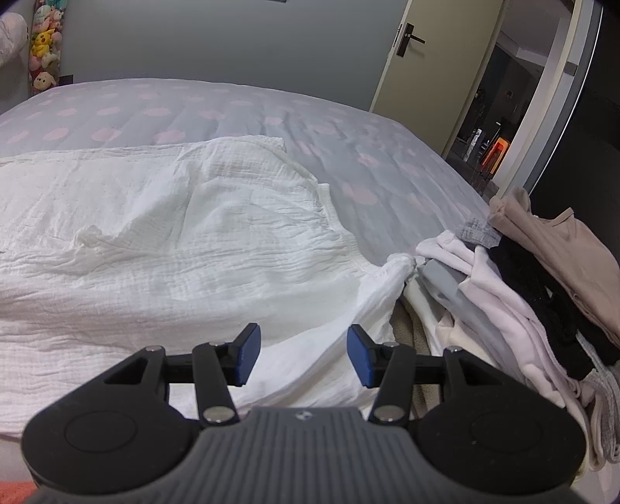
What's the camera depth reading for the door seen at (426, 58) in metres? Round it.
1.53 meters
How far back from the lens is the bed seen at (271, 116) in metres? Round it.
0.75 meters
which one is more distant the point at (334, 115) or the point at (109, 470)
The point at (334, 115)
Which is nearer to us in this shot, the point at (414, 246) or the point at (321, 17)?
The point at (414, 246)
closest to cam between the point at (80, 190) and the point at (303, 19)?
The point at (80, 190)
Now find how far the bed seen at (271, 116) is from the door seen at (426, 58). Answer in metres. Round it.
1.57 meters
